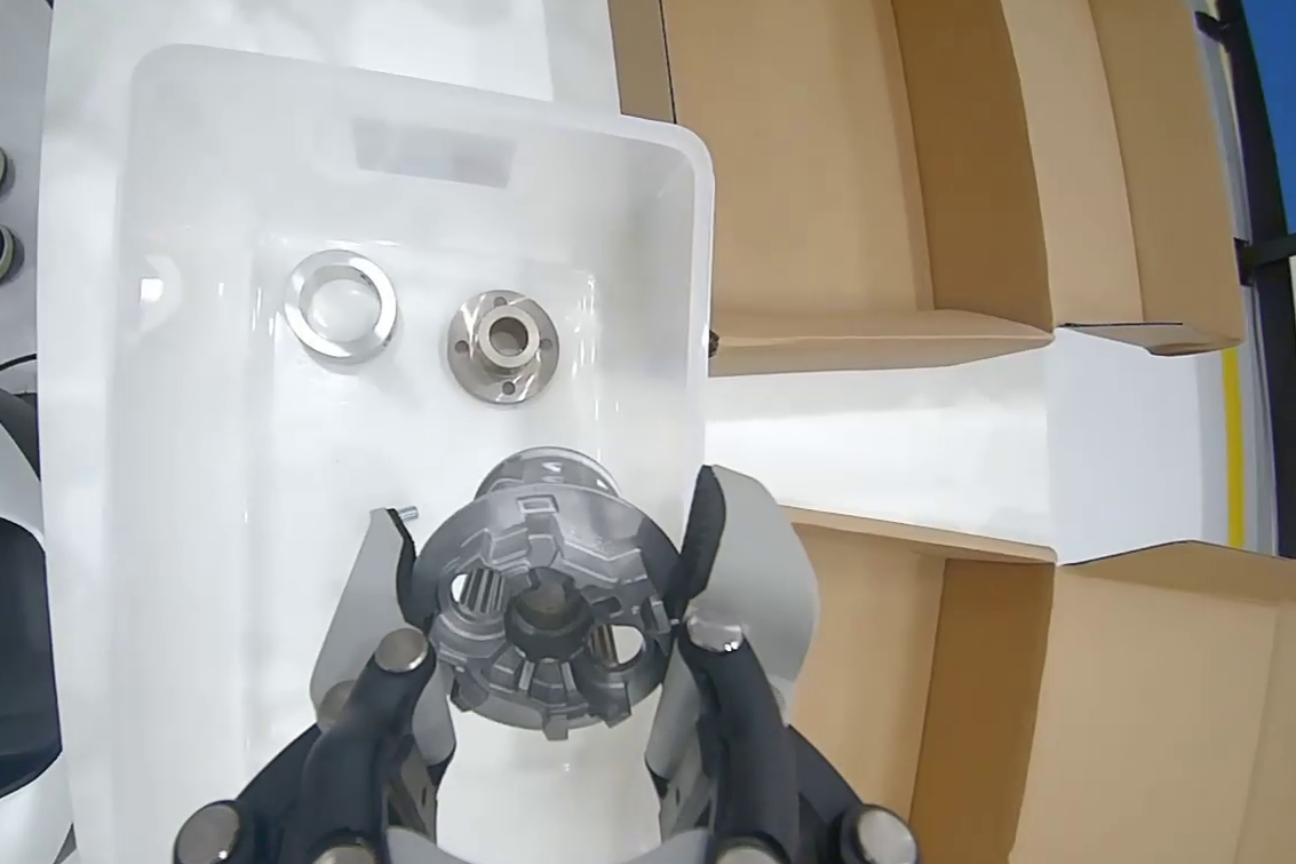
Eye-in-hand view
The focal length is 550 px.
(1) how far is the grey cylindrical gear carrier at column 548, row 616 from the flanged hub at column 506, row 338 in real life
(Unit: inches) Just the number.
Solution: 7.8
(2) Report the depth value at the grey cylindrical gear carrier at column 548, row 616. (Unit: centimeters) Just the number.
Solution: 11.6
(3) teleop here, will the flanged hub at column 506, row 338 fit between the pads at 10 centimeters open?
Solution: yes
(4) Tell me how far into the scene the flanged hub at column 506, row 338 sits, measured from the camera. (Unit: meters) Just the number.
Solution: 0.282
